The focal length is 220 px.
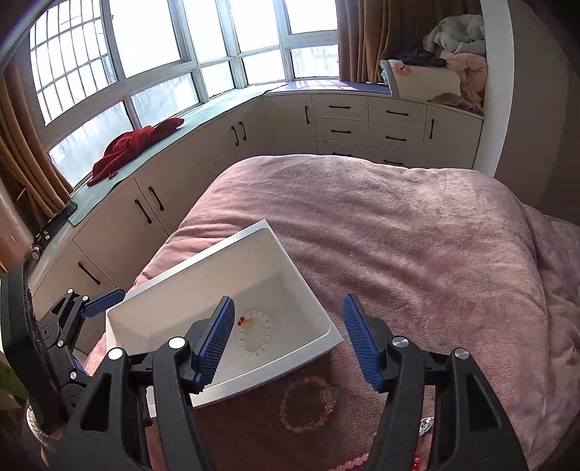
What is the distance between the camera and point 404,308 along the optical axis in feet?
0.903

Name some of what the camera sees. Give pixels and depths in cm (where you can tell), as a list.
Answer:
- pink blanket (417, 246): 32.7 cm
- white bead bracelet (266, 339)
- red cloth (134, 149): 82.3 cm
- multicoloured bead bracelet (328, 393)
- white box (328, 337): 18.6 cm

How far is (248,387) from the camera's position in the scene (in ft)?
0.548

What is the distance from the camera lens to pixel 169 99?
129.4 cm

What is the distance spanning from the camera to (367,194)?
42.5 centimetres

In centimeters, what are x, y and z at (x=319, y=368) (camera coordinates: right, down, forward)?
(3.8, 16.3, 25.1)

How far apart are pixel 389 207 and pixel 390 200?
2.0cm

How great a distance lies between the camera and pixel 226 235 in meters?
0.433

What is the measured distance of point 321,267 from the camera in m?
0.343

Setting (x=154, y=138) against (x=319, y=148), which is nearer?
(x=154, y=138)

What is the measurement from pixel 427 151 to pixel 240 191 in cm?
122.5

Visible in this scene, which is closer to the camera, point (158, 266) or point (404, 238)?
point (404, 238)

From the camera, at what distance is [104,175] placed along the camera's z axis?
0.789 metres

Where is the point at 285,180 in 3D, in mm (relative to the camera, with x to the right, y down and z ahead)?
(-9, -138, 494)

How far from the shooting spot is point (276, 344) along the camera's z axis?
0.925 ft

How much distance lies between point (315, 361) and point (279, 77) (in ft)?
7.437

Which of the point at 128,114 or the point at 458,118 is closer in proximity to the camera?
the point at 458,118

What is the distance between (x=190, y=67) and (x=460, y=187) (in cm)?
197.9
